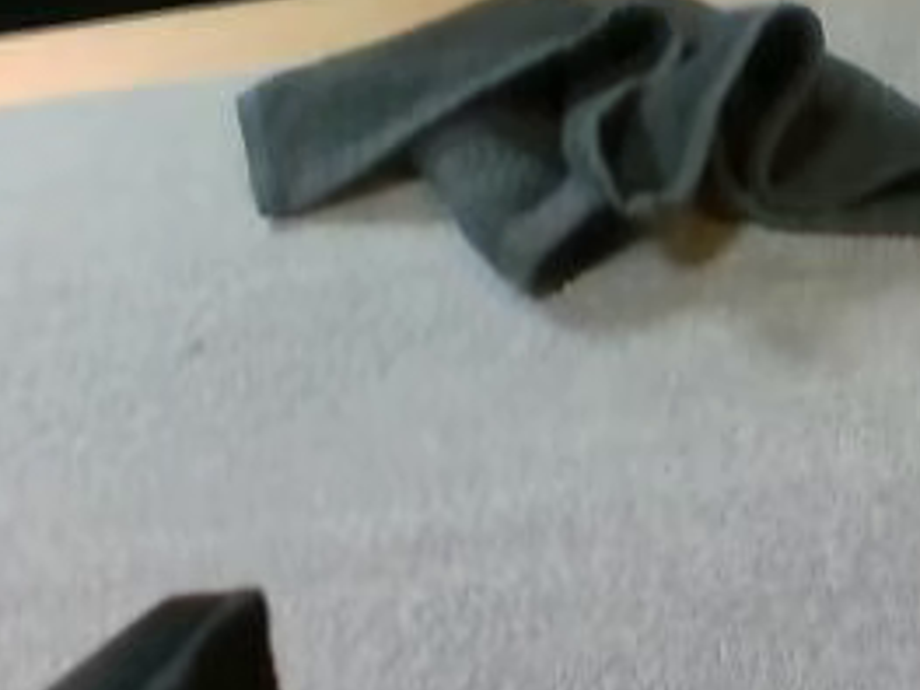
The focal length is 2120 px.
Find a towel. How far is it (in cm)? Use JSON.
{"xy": [564, 117], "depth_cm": 72.4}
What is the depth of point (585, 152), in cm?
69.5
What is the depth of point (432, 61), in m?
0.772
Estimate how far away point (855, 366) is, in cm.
64.7
